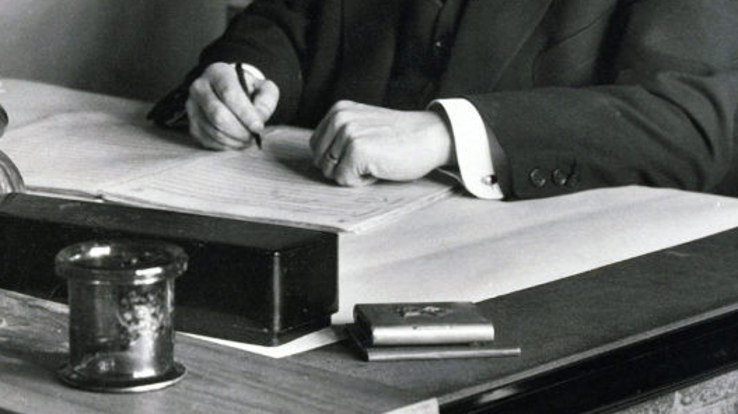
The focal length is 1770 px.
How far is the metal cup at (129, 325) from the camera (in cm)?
158.4
